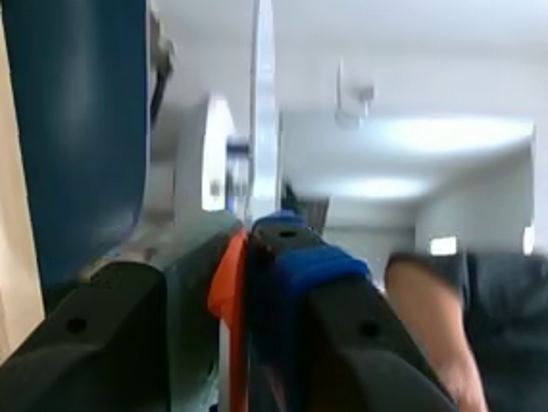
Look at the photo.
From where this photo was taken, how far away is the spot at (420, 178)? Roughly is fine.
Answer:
3.0 m
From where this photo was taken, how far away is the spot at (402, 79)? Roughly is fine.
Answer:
2.7 m
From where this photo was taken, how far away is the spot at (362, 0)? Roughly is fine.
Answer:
2.3 m
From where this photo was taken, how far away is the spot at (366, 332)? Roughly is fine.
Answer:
0.1 m
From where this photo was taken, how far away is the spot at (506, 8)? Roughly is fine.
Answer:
2.2 m
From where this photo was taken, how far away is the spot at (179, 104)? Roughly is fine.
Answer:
2.6 m
